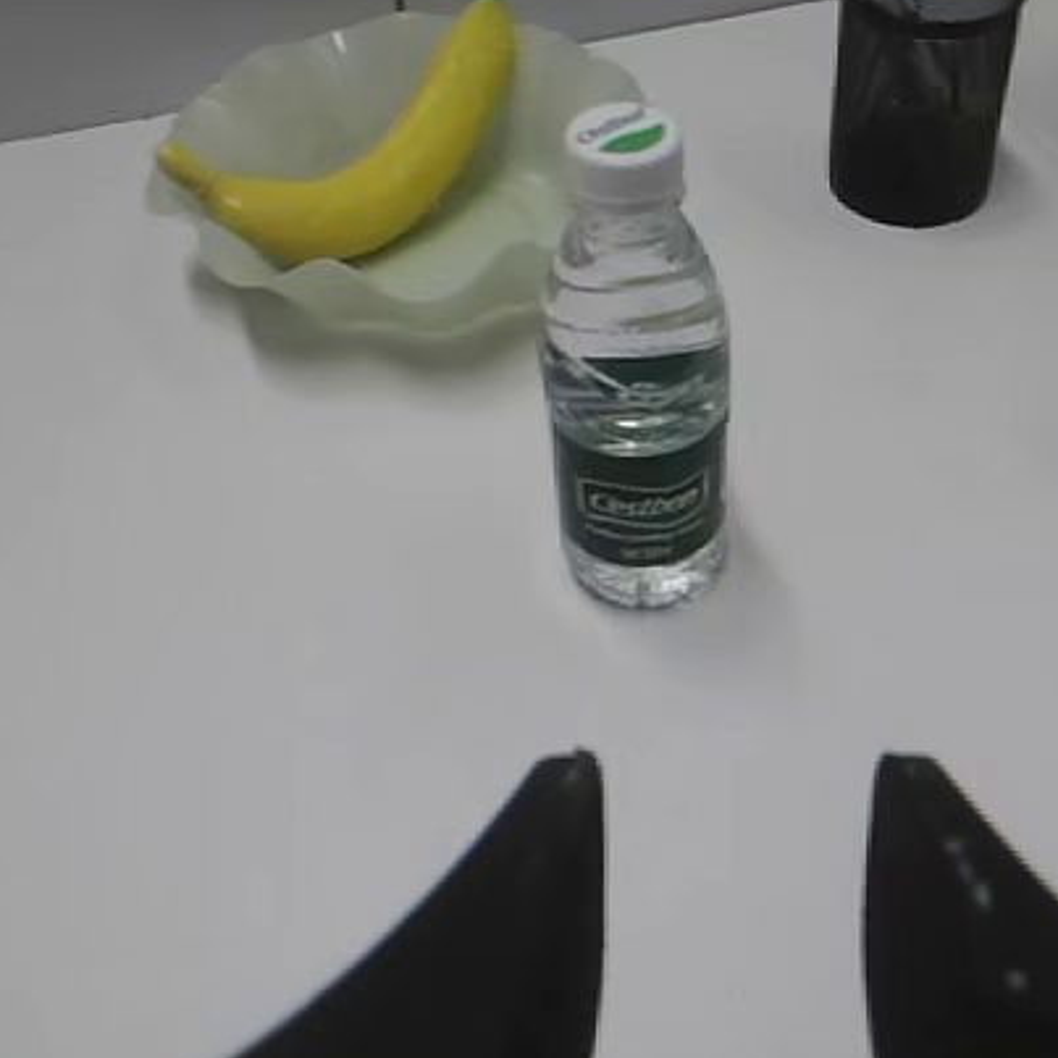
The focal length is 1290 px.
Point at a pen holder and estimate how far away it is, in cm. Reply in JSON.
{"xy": [922, 82], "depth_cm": 55.1}
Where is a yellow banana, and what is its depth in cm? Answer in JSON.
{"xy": [355, 208], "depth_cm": 55.6}
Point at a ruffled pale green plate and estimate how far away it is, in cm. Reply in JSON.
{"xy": [297, 108], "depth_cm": 60.1}
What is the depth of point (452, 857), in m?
0.382
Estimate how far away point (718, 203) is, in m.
0.615
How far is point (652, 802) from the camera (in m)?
0.395
